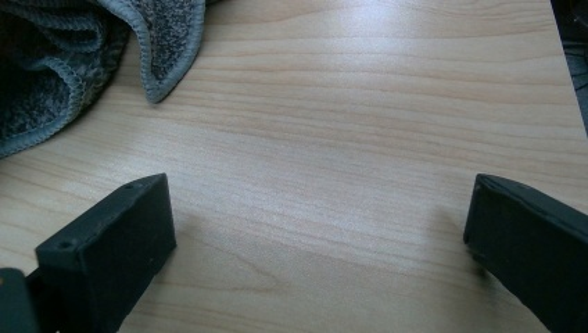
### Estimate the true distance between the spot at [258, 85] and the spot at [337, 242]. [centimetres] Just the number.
7.1

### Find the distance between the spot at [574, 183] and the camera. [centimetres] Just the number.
10.7

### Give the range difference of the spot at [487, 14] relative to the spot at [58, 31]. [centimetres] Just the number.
2.4

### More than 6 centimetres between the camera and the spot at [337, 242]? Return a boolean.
true

